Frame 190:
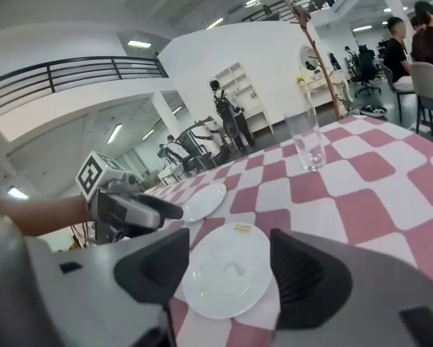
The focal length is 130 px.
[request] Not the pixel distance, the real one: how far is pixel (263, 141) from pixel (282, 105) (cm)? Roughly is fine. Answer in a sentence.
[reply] Going straight from pixel (263, 141) to pixel (282, 105) covers 119 cm.
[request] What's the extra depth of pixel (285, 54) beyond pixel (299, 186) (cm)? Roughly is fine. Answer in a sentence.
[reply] From the camera, pixel (285, 54) is more distant than pixel (299, 186) by 199 cm.
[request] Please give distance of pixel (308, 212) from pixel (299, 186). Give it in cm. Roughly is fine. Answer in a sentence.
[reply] Between pixel (308, 212) and pixel (299, 186), the distance is 7 cm.
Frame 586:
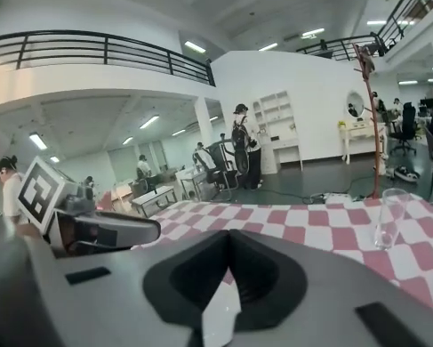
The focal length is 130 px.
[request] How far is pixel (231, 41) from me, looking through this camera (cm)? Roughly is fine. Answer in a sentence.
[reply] In this image, the depth of pixel (231, 41) is roughly 483 cm.
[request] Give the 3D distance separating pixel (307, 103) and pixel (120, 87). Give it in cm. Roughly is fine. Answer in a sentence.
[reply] A string stretched from pixel (307, 103) to pixel (120, 87) would measure 389 cm.
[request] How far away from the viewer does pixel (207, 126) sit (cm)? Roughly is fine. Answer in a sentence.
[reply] Pixel (207, 126) sits 340 cm from the camera.
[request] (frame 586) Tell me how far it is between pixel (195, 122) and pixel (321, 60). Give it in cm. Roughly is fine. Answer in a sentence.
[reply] As the crow flies, pixel (195, 122) to pixel (321, 60) is 490 cm.
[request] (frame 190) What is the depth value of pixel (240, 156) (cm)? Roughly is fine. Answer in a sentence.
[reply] Seen from the camera, pixel (240, 156) lies at a depth of 282 cm.
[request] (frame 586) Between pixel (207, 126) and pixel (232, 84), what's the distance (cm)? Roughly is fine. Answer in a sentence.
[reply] The vector from pixel (207, 126) to pixel (232, 84) has a length of 155 cm.
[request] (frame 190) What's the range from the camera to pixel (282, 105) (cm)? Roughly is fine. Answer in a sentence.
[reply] The distance from the camera to pixel (282, 105) is 287 cm.
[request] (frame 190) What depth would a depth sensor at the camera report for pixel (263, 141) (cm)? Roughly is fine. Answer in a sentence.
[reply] The range from the camera to pixel (263, 141) is 279 cm.
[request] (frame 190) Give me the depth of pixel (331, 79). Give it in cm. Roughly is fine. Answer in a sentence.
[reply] The distance from the camera to pixel (331, 79) comes out to 183 cm.
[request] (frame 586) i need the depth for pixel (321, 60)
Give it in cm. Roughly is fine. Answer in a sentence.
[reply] The estimated depth of pixel (321, 60) from the camera is 200 cm.
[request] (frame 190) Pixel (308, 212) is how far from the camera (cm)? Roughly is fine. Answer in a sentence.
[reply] Seen from the camera, pixel (308, 212) lies at a depth of 18 cm.
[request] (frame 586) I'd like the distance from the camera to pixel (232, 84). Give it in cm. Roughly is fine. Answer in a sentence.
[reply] The depth of pixel (232, 84) is 344 cm.
